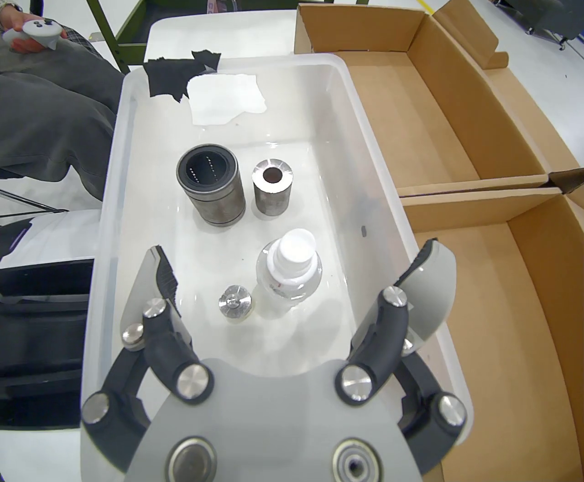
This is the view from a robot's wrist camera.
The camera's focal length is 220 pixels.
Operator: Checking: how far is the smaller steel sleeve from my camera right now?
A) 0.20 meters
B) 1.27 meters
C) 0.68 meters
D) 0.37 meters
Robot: A
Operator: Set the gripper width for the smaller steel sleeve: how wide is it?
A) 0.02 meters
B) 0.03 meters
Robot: B
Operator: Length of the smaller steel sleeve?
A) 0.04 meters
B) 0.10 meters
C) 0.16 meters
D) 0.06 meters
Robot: D
